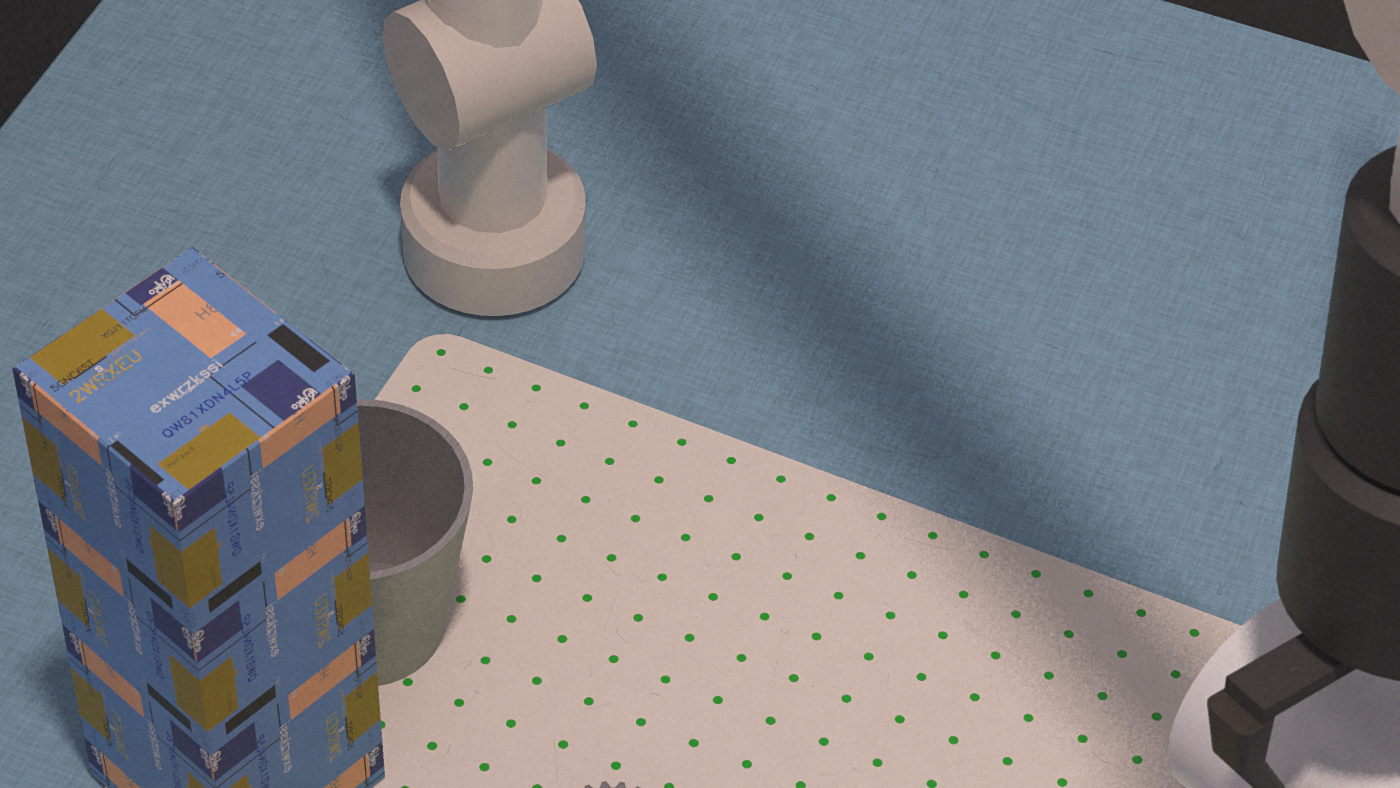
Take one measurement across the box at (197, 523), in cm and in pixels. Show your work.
Physical span ≈ 10.2 cm
Endpoints: (45, 535), (364, 511)
Span in pixels = sqrt((364 - 45)^2 + (535 - 511)^2) = 320 px
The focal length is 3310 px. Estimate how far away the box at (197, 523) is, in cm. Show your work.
Depth = focal length * physical span / span in pixels = 3310 * 10.2 / 320 = 105.5 cm
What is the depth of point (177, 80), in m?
1.375
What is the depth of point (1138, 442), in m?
1.263
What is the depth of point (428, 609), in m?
1.147
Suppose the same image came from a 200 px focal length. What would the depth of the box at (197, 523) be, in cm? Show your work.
Depth = focal length * physical span / span in pixels = 200 * 10.2 / 320 = 6.4 cm
